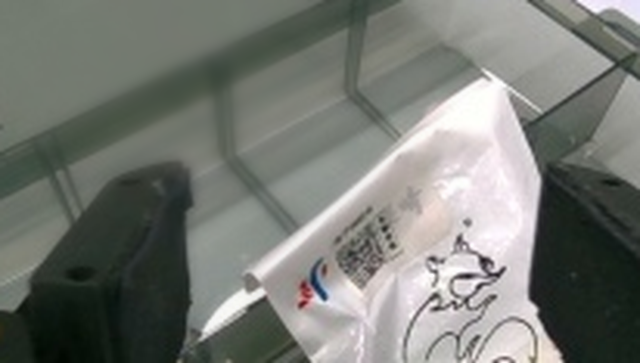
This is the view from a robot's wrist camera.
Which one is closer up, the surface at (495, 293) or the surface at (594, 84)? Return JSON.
{"value": "surface at (495, 293)"}
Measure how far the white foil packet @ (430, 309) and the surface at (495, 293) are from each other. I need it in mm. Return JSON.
{"value_mm": 17}
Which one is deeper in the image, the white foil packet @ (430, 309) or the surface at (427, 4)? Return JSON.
{"value": "surface at (427, 4)"}
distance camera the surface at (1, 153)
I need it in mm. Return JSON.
{"value_mm": 155}
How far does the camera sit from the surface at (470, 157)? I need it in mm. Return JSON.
{"value_mm": 153}
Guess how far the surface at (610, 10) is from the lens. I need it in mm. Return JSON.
{"value_mm": 206}
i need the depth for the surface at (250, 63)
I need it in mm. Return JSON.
{"value_mm": 188}
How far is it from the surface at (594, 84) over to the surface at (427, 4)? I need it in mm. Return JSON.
{"value_mm": 69}
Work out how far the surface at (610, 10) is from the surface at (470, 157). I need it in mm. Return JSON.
{"value_mm": 88}
